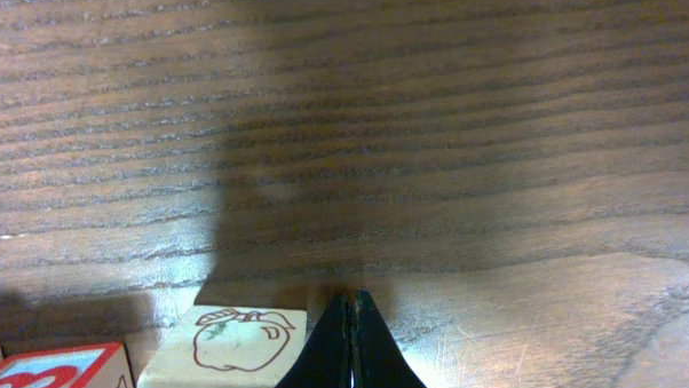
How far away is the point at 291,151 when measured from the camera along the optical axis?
91 millimetres

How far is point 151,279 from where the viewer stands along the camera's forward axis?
0.094m

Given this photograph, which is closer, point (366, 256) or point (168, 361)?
point (168, 361)

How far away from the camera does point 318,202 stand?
0.306 ft

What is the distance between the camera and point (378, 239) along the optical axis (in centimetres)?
9.6

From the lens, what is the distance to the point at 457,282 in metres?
0.099

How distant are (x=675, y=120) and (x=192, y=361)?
0.130 metres

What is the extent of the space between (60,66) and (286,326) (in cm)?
8.0

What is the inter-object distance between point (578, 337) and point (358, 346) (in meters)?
0.073

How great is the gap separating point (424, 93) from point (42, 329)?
0.113 meters

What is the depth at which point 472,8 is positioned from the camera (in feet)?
0.289

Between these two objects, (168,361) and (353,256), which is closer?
(168,361)

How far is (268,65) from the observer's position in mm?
87

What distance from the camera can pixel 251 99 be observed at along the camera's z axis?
3.47 inches

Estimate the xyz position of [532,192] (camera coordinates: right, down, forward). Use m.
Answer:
(0.049, 0.000, 0.096)

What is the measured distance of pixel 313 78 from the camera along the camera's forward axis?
0.088 metres

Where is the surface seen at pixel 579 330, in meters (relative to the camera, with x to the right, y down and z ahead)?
(0.066, 0.038, 0.104)

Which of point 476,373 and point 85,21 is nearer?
point 85,21

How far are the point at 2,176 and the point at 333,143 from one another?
79mm

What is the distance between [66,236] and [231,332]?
48 mm

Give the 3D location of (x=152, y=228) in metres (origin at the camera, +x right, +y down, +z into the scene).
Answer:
(-0.048, 0.008, 0.092)
